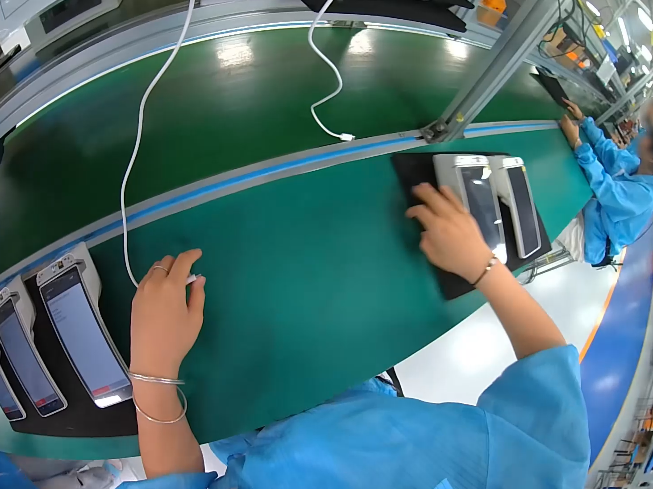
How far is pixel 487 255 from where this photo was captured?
0.990 ft

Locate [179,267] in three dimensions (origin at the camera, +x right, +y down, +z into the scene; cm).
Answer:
(-14.3, 2.3, 24.1)

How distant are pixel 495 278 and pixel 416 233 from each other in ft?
0.452

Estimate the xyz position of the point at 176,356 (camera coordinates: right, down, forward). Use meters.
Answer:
(-0.138, 0.104, 0.211)

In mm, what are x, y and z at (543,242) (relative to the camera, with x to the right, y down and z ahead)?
(455, -1, 442)

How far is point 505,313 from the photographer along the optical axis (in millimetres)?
288

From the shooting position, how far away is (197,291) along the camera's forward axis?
269 millimetres

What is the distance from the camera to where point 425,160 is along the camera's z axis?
43.0 centimetres

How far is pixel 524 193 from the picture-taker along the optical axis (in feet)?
1.375

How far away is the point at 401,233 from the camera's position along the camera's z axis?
0.382 meters

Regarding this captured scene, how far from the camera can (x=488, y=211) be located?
38.4 centimetres

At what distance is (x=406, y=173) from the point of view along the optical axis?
1.375ft

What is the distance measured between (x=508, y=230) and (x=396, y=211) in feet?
0.741

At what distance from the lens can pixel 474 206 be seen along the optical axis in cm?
37.7
